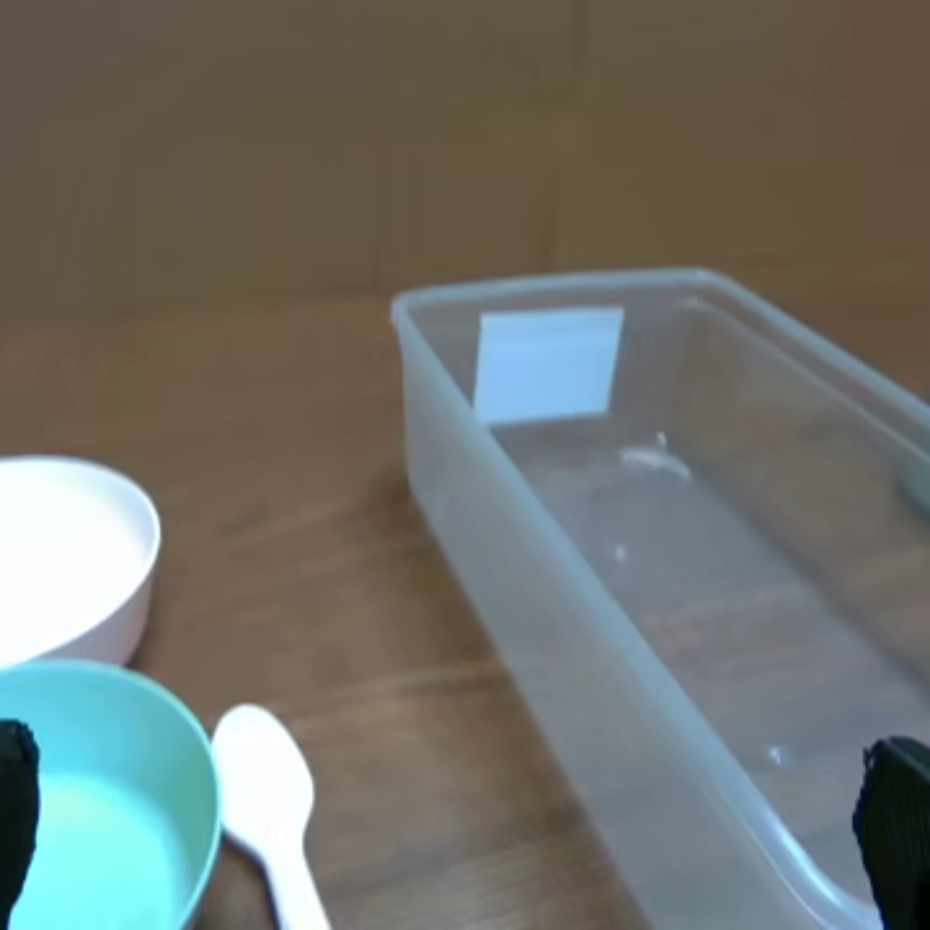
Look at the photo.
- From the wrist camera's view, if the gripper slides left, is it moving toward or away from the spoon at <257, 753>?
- Toward
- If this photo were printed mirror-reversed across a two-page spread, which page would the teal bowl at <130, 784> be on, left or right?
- Right
